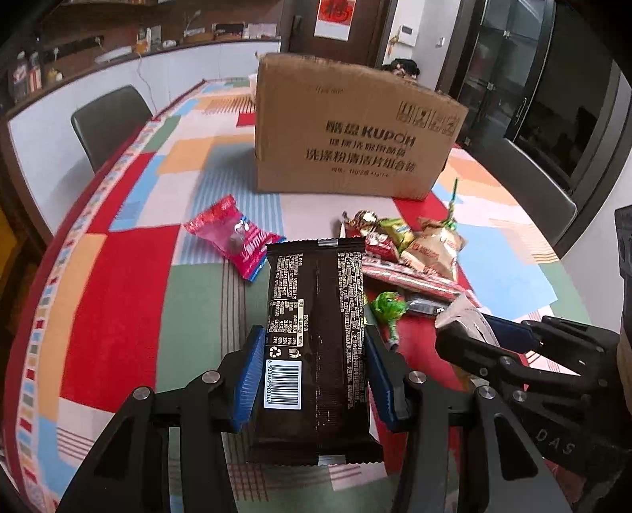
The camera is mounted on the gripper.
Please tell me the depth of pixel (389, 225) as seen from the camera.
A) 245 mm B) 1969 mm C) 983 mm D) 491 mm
A) 245 mm

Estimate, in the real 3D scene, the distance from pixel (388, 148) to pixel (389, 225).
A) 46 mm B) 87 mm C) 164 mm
B) 87 mm

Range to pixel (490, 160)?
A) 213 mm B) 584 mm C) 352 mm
B) 584 mm

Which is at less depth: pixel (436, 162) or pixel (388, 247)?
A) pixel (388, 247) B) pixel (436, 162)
A) pixel (388, 247)

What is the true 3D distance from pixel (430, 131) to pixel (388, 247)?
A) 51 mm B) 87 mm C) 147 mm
C) 147 mm

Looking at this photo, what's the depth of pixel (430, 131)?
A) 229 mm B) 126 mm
A) 229 mm

